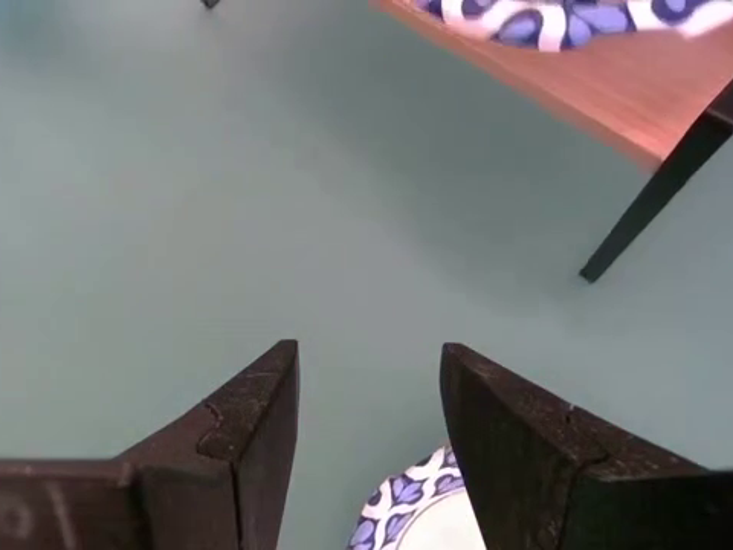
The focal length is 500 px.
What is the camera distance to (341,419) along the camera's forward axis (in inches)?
12.81

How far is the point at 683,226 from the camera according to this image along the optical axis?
325 mm

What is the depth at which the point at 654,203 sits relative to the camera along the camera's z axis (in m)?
0.220

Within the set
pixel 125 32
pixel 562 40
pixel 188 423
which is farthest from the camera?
pixel 125 32

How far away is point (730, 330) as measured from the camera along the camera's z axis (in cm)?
30.2

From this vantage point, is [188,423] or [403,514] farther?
[403,514]

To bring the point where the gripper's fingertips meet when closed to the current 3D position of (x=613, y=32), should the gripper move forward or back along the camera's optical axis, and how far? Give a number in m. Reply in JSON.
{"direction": "forward", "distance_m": 0.089}

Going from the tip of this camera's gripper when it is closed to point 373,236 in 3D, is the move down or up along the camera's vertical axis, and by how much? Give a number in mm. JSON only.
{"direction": "up", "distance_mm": 48}

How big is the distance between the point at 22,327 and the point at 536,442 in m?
0.463

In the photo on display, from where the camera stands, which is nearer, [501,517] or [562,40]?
[501,517]

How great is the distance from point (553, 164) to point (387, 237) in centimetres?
12.5

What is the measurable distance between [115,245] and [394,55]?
28.6 cm

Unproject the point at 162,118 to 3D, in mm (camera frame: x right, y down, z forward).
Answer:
(-188, -144, 435)

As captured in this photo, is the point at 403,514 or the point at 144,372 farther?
the point at 144,372

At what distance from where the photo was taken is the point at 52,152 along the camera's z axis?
0.449 m

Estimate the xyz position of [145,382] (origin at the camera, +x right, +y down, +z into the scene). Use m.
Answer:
(-0.170, 0.083, 0.360)

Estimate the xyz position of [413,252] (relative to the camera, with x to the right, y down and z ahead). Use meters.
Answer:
(0.032, -0.016, 0.352)

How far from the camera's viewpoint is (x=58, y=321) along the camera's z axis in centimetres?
39.3

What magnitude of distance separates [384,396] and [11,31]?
57.2 centimetres

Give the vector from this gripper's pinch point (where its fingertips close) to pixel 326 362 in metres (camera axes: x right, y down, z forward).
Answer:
(-0.029, 0.042, 0.229)

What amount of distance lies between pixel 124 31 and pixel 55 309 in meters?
0.290

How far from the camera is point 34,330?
0.395 m

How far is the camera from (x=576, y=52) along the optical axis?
0.205 m

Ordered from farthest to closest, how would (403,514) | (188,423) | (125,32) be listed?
(125,32) > (403,514) > (188,423)

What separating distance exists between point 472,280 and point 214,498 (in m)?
0.303

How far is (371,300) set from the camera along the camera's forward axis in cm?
34.7

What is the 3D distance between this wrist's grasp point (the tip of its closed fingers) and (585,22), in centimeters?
16.6
